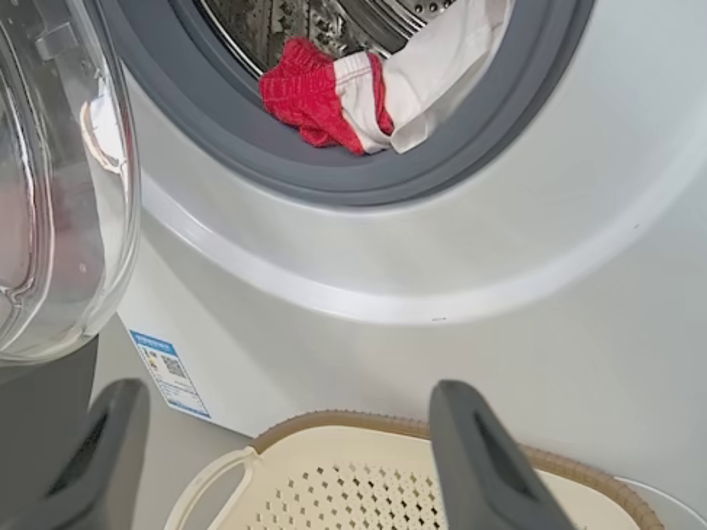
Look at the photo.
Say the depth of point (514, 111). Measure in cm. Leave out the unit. 36.4
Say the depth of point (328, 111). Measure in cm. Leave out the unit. 48.3
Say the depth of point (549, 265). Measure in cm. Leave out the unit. 40.1
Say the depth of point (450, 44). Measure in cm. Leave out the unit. 44.6
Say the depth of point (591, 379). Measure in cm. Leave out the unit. 42.1
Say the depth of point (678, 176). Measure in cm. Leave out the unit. 32.7
